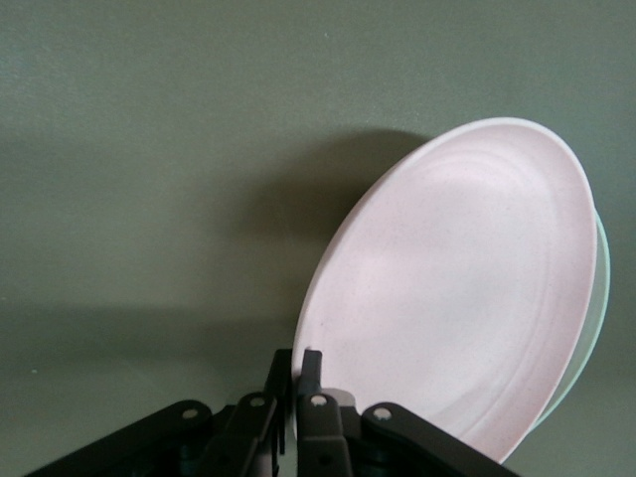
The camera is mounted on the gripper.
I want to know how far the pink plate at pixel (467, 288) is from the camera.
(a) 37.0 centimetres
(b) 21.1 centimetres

(b) 21.1 centimetres

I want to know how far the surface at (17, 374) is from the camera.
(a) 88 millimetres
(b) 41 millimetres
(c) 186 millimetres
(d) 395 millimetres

(c) 186 millimetres

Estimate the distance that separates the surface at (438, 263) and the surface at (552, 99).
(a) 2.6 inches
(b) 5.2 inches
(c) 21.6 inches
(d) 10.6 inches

(b) 5.2 inches

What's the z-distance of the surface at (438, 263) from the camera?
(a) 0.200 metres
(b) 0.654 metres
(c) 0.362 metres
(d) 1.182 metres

(a) 0.200 metres

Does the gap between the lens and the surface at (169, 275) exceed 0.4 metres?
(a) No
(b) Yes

(a) No

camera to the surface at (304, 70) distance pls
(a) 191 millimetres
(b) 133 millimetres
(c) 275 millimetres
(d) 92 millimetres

(a) 191 millimetres

